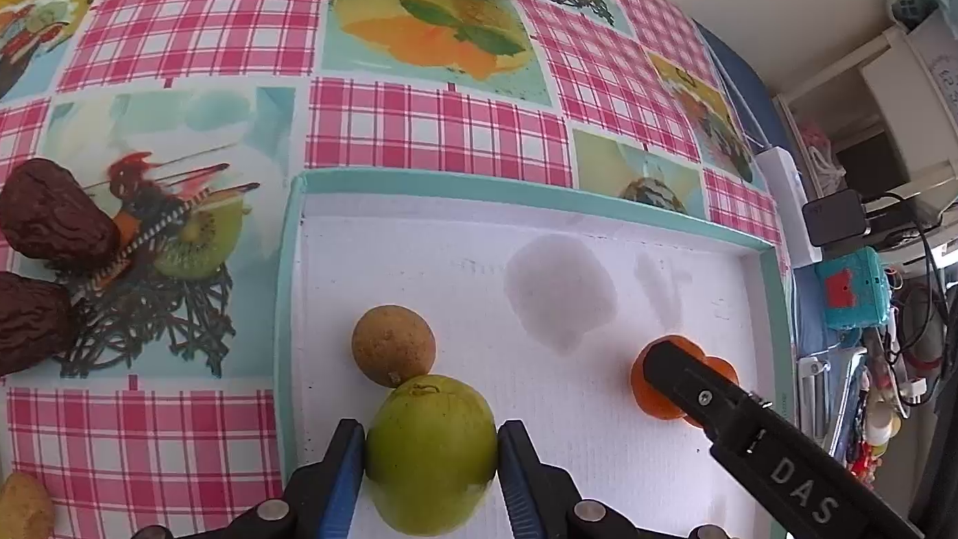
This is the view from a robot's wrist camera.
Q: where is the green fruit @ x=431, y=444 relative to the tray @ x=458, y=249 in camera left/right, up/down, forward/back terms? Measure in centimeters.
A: Left 1.1 cm; down 5.8 cm; back 5.3 cm.
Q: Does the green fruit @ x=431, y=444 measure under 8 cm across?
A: Yes.
